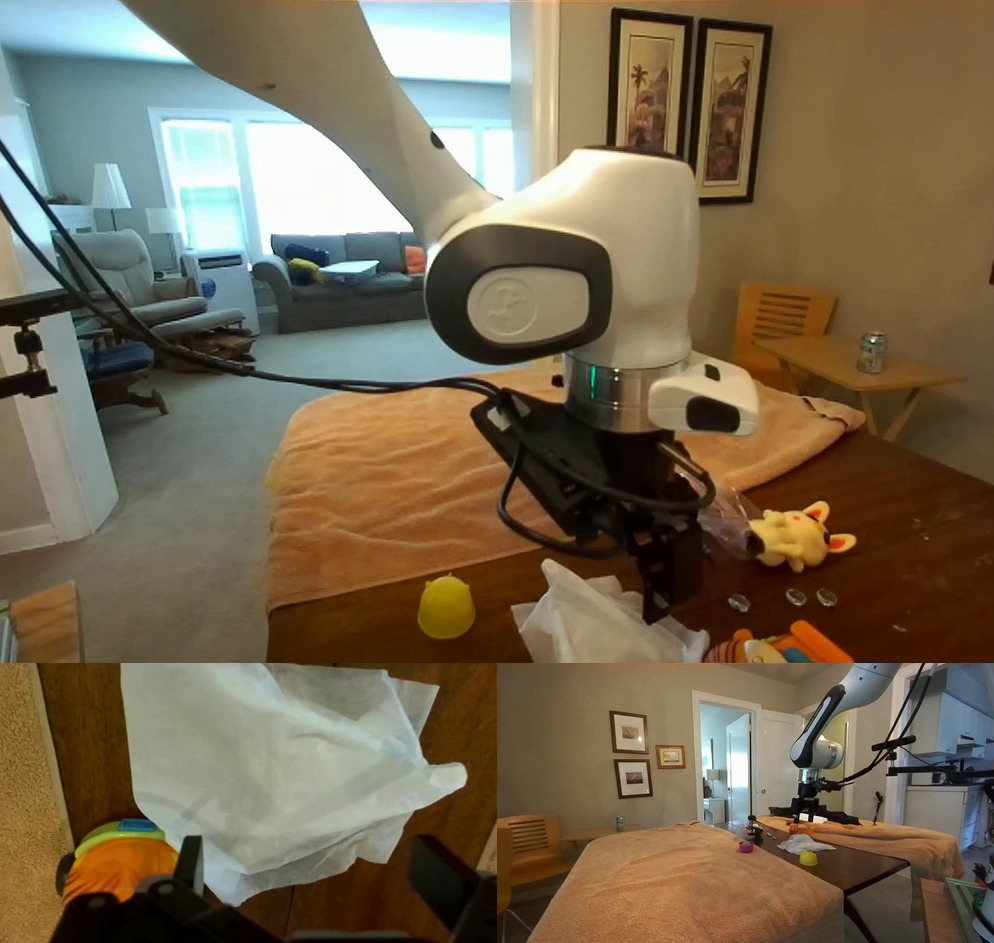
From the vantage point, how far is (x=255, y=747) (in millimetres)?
235

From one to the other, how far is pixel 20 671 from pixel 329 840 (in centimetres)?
21.6

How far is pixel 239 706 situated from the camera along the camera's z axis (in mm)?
220

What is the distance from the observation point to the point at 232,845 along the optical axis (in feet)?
0.861

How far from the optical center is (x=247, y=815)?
0.257 metres

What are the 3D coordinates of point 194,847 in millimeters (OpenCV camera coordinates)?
(-20, 16, 144)

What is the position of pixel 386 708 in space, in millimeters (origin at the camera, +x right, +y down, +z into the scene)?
(82, -56, 230)

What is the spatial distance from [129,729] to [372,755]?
0.146m

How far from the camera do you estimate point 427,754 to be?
0.261m

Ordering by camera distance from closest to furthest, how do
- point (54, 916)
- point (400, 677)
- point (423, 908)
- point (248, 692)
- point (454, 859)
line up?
1. point (454, 859)
2. point (248, 692)
3. point (400, 677)
4. point (54, 916)
5. point (423, 908)

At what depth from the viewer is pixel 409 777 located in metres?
0.228

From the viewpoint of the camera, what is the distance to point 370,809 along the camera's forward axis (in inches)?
9.73

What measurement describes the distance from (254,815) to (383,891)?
0.126 m

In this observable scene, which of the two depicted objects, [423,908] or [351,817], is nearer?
[351,817]

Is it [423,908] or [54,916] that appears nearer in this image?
[54,916]

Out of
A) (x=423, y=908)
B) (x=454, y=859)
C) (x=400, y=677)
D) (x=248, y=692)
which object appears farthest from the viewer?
(x=423, y=908)

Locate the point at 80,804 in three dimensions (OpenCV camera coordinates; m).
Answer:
(-0.111, 0.001, 0.251)

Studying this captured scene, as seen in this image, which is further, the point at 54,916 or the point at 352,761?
the point at 54,916

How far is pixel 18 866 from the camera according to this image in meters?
0.258

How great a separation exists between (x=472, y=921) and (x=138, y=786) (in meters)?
0.200

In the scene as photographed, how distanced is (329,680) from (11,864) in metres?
0.238

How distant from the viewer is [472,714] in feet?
0.825

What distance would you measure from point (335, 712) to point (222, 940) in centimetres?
17.9
